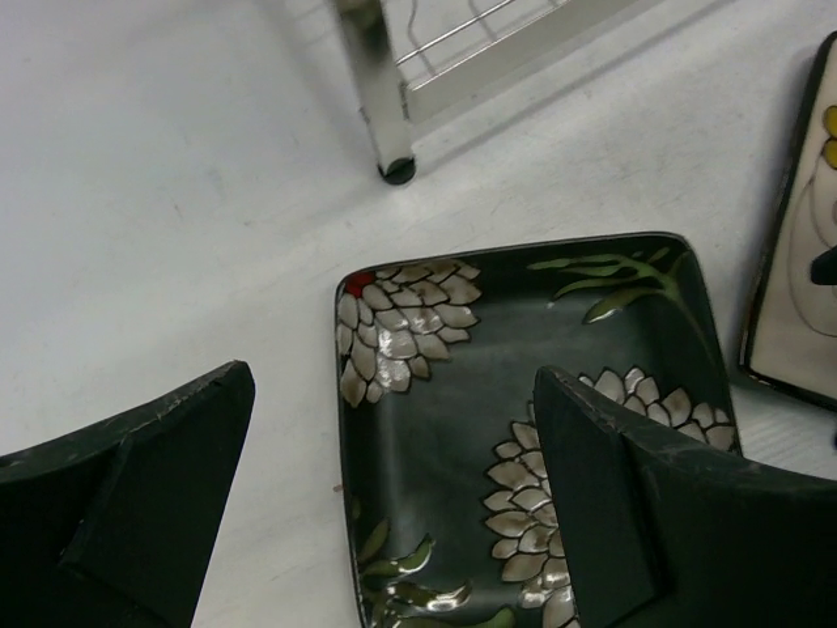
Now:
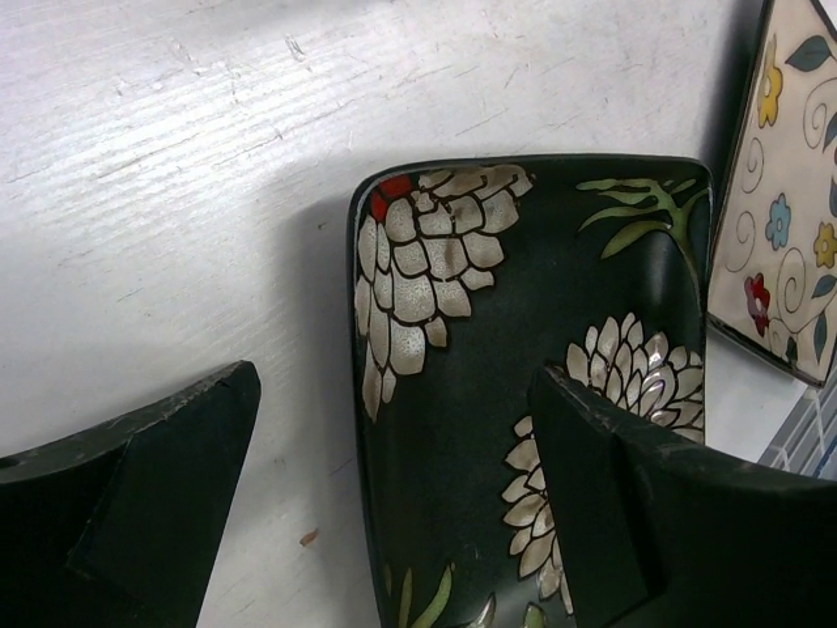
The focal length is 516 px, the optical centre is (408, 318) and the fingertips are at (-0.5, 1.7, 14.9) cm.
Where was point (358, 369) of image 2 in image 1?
[338, 373]
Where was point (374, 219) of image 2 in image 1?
[353, 295]
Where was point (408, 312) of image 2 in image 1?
[393, 351]
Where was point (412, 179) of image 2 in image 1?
[372, 274]
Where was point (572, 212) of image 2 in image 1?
[542, 286]
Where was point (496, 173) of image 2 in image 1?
[436, 265]
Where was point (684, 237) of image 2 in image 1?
[679, 297]
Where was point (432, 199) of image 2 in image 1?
[394, 284]
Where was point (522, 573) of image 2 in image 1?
[504, 578]
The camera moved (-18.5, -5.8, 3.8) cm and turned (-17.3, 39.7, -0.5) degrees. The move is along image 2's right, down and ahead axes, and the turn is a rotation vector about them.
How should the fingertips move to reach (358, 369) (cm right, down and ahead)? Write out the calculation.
Same point in image 1: (338, 373)
Lens distortion: small
Without the rotation = (338, 373) rotated by (17.3, -39.7, 0.5) degrees = (-164, 193)
Shift in x = -164 - 358 = -522 px
Pixels from centre = -164 - 408 = -572 px
Depth = (focal length × move right - pixels from centre × move ahead) / shift = (516 × (-18.5) - (-572) × 3.8) / (-522) = (-9546 - (-2173.6)) / (-522) = -7372.4 / (-522) = 14.1 cm
Right of the camera = (x - centre x) × depth / focal length = (358 - 408) × 14.1 / 516 = -1.4 cm
Down from the camera = (y - centre y) × depth / focal length = (369 - 318) × 14.1 / 516 = 1.4 cm
From the fingertips = (right, down, depth) - fingertips = (-1.4, 1.4, 14.1) - (-0.5, 1.7, 14.9) = (-0.9, -0.3, -0.8) cm
Would the fingertips close on that exact spot? yes
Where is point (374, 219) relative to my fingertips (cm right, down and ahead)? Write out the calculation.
Same point in image 1: (353, 295)
Lens distortion: small
Without the rotation = (353, 295) rotated by (17.3, -39.7, 0.5) degrees = (-153, 72)
Shift in x = -153 - 374 = -527 px
Pixels from centre = -153 - 408 = -561 px
Depth = (focal length × move right - pixels from centre × move ahead) / shift = (516 × (-18.5) - (-561) × 3.8) / (-527) = (-9546 - (-2131.8)) / (-527) = -7414.2 / (-527) = 14.1 cm
Right of the camera = (x - centre x) × depth / focal length = (374 - 408) × 14.1 / 516 = -0.9 cm
Down from the camera = (y - centre y) × depth / focal length = (219 - 318) × 14.1 / 516 = -2.7 cm
From the fingertips = (right, down, depth) - fingertips = (-0.9, -2.7, 14.1) - (-0.5, 1.7, 14.9) = (-0.4, -4.4, -0.8) cm
Would the fingertips close on that exact spot? no
